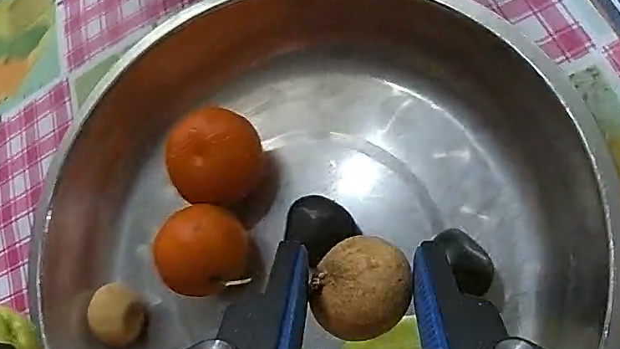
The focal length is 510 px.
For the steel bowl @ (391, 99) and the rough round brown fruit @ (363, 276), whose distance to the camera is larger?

the steel bowl

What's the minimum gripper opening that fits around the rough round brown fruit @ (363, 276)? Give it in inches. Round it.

approx. 1 inch

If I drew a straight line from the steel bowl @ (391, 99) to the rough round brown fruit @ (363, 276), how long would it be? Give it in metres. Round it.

approx. 0.11 metres

